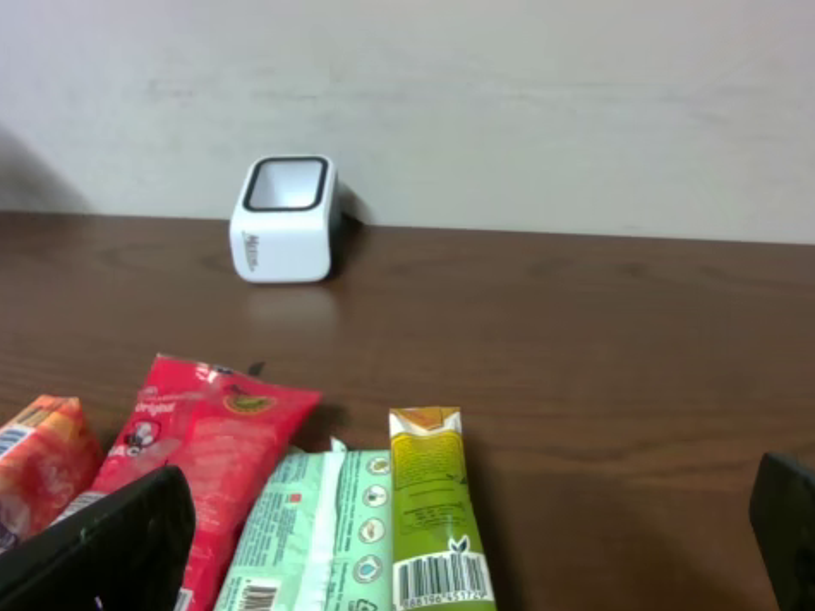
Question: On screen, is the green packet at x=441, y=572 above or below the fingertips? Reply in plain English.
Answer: The green packet at x=441, y=572 appears below the fingertips in the shot.

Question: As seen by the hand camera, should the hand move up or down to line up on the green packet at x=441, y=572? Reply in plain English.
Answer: Looks like down.

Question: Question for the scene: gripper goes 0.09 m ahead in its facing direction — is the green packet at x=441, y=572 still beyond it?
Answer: Nope

